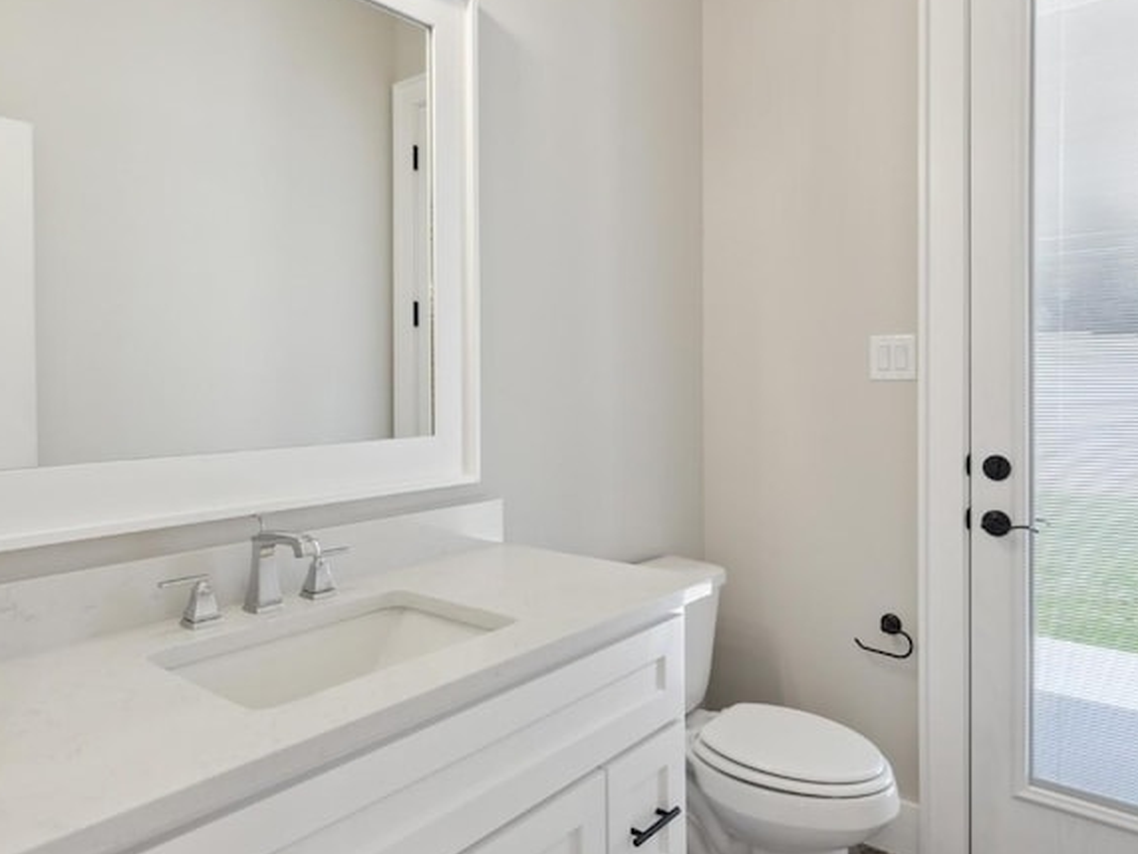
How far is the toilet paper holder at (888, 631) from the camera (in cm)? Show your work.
Edges: (859, 650), (899, 615)
True size ≈ 13.2 cm
Size in the image = √((899 - 859)² + (650 - 615)²) = 53 px
Focal length ≈ 850 px
Depth = focal length × true size / size in the image = 850 × 13.2 / 53 = 211.7 cm
